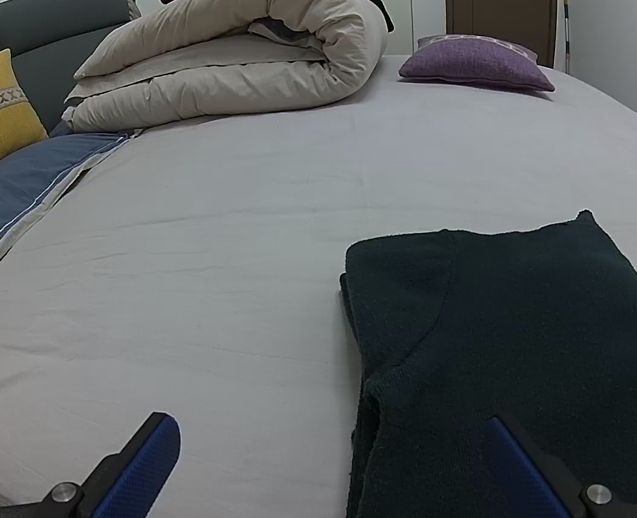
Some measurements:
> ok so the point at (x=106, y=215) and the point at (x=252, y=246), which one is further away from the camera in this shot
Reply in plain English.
Seen from the camera, of the point at (x=106, y=215) and the point at (x=252, y=246) the further one is the point at (x=106, y=215).
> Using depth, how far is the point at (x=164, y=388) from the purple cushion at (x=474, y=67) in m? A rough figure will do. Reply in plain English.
distance from the point at (x=164, y=388) to the purple cushion at (x=474, y=67) is roughly 0.97 meters
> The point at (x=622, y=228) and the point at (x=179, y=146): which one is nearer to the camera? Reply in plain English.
In the depth comparison of the point at (x=622, y=228) and the point at (x=179, y=146), the closer one is the point at (x=622, y=228).
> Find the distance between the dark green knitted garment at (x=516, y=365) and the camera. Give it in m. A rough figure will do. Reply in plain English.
In camera coordinates, the dark green knitted garment at (x=516, y=365) has a depth of 0.19 meters.
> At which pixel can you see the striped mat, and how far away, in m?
The camera can't see the striped mat from here.
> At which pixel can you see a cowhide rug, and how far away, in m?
I can't answer that: there isn't a cowhide rug in the photo.
